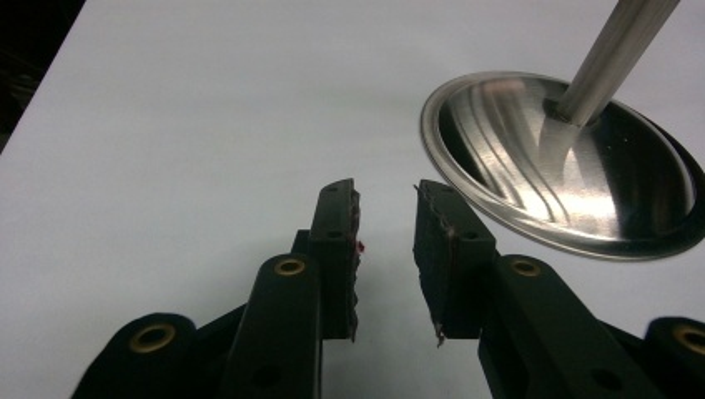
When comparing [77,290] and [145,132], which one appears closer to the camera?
[77,290]

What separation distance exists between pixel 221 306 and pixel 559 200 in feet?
0.467

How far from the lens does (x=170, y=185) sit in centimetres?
15.1

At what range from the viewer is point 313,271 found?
69mm

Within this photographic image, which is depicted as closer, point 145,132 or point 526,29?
point 145,132

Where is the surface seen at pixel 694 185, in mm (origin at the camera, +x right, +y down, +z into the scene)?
(163, -6, 170)

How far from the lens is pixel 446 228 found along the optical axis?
7.6 centimetres

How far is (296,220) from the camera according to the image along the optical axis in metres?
0.144

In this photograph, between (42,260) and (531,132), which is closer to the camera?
(42,260)

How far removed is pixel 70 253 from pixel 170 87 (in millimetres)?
110

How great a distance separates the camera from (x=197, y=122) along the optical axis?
0.181m

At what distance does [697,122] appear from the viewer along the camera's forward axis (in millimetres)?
218

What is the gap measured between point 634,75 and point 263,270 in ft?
1.000

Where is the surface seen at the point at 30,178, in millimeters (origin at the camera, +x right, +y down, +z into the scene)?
(-132, -8, 147)

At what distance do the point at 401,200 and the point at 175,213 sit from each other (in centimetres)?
9.2

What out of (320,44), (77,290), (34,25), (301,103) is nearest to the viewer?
(77,290)

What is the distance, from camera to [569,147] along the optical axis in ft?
0.573

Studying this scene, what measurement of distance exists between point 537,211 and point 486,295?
9.6 centimetres

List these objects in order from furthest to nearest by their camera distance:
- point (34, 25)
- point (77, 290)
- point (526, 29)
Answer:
point (34, 25), point (526, 29), point (77, 290)

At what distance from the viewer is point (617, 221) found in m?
0.151

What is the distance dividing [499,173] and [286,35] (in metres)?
0.176

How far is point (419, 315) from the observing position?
0.121 m

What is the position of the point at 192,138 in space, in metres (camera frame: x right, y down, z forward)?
(-0.076, -0.029, 0.172)
